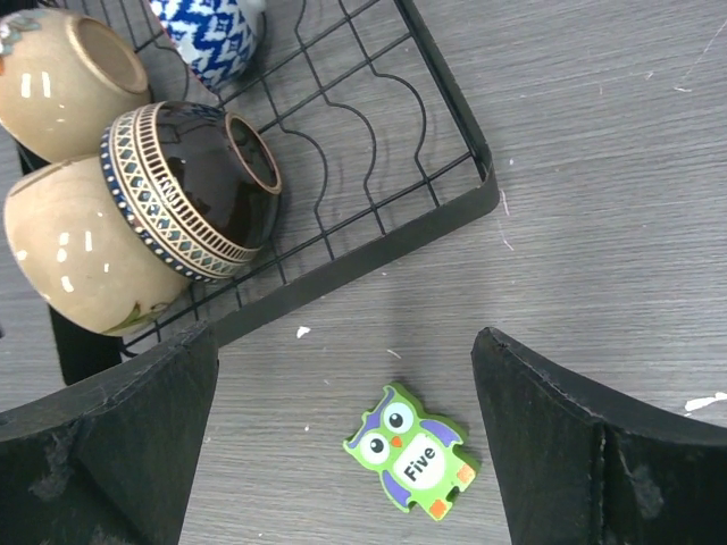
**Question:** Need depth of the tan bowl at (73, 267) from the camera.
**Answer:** Approx. 257 millimeters.

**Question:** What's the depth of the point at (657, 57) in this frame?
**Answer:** Approx. 279 millimeters.

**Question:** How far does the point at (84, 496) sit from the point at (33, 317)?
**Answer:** Approx. 421 millimeters.

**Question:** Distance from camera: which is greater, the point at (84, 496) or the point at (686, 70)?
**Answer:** The point at (686, 70).

